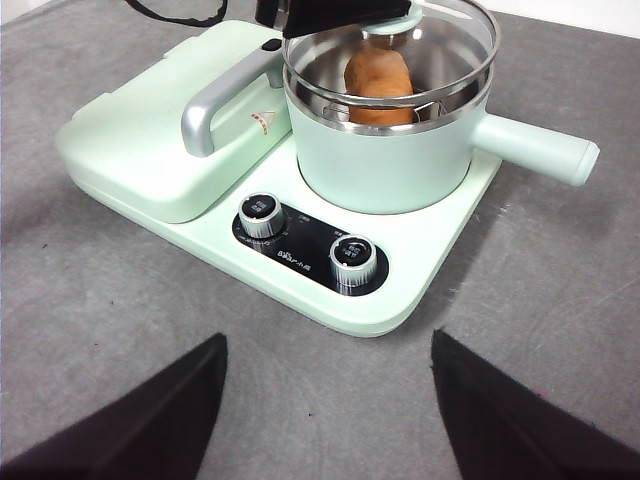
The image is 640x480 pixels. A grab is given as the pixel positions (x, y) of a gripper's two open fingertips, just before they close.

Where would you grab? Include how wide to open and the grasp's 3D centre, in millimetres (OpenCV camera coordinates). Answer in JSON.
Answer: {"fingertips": [[237, 208], [289, 234]], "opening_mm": 53, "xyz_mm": [-52, -13, 358]}

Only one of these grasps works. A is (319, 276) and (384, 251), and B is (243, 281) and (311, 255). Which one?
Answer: A

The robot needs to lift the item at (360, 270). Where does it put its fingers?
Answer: [[315, 265], [391, 263]]

